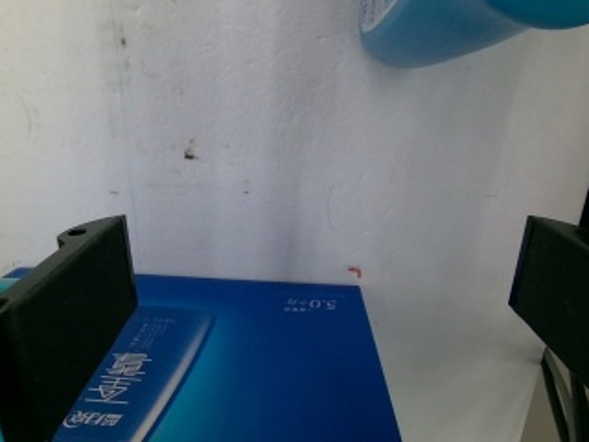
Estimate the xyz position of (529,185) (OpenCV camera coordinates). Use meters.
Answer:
(0.151, -0.023, 0.259)

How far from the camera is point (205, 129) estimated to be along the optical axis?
0.248m

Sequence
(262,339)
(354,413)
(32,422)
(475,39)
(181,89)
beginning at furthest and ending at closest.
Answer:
(181,89) > (262,339) > (354,413) > (475,39) > (32,422)

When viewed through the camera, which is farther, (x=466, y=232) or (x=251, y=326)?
(x=466, y=232)

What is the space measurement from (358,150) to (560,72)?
0.126 meters

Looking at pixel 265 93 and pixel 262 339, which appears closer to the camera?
pixel 262 339

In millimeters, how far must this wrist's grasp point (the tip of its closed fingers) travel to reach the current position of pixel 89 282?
60

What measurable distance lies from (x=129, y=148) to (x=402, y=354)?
0.786 ft

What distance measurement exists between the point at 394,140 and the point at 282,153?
70 mm

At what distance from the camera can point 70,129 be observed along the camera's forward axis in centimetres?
24.9

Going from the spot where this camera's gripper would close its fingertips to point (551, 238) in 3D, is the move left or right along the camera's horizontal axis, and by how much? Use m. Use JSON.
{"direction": "right", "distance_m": 0.049}

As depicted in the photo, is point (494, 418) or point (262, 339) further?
point (494, 418)

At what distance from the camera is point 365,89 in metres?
0.240

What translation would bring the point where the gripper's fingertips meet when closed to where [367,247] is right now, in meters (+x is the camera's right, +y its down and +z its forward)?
(0.042, 0.011, 0.158)

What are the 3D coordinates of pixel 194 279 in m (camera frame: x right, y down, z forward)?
(-0.070, 0.040, 0.276)

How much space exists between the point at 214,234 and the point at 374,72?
14.4 centimetres

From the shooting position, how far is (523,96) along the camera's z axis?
24.2 centimetres

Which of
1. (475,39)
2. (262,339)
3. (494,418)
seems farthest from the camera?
(494,418)

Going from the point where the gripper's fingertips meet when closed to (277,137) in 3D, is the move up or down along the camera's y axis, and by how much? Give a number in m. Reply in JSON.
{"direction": "up", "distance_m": 0.060}

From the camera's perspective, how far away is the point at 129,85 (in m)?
0.240

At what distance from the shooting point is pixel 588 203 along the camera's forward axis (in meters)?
0.286

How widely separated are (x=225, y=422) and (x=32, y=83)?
0.227 metres

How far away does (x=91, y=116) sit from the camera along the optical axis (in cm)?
24.6

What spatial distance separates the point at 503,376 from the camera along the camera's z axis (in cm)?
30.5

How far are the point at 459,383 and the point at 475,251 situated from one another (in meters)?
0.109

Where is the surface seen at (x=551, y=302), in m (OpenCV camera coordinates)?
(0.057, 0.018, 0.089)

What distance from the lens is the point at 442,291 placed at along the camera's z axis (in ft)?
0.926
